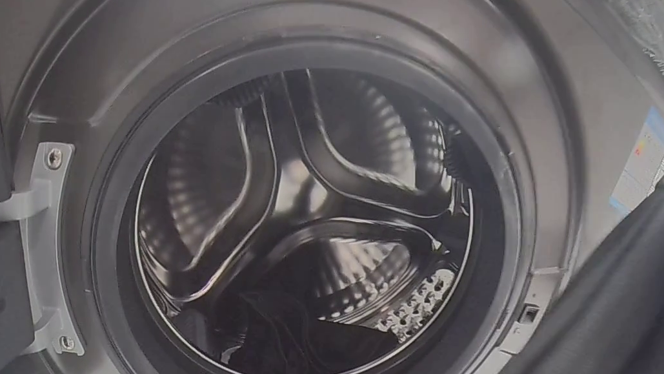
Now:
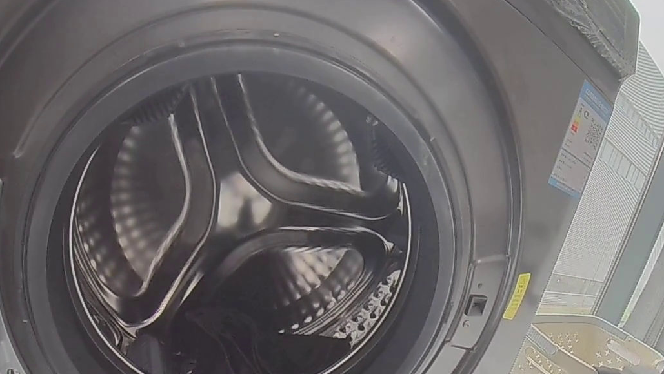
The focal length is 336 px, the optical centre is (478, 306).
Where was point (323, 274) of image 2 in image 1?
[368, 267]
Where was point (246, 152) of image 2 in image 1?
[309, 142]
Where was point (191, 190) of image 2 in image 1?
[252, 173]
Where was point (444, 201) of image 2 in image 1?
[513, 212]
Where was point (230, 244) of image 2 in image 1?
[284, 229]
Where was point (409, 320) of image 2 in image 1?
[463, 321]
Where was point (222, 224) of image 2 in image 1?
[279, 209]
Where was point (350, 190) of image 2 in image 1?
[404, 187]
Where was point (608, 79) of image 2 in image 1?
out of view
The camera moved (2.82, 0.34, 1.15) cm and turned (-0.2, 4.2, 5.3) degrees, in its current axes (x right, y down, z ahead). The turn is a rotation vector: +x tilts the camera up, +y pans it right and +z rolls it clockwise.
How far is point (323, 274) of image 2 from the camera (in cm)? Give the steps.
Match in image 1: (368, 267)
Lens distortion: too large to triangulate
Estimated depth ~ 52.8 cm
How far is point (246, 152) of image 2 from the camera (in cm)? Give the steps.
Match in image 1: (309, 142)
Lens distortion: too large to triangulate
Estimated depth ~ 34.9 cm
